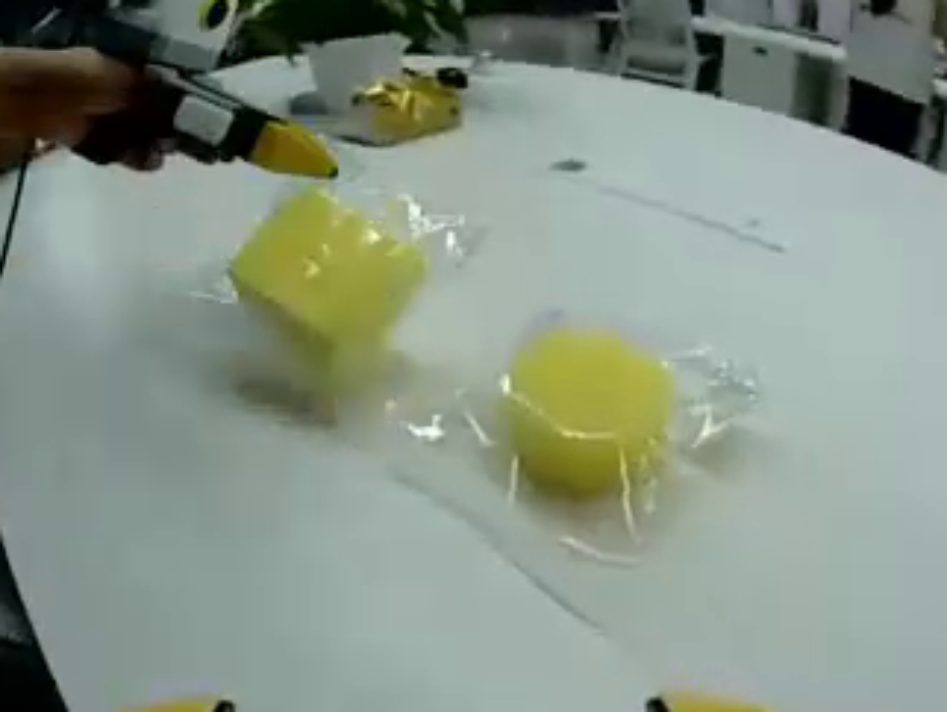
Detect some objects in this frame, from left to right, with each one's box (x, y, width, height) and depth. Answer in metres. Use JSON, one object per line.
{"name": "yellow cube", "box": [229, 188, 197, 192], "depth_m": 0.325}
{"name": "gold plastic package", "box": [353, 71, 109, 73], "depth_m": 0.695}
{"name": "yellow round sponge", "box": [503, 327, 170, 170], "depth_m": 0.260}

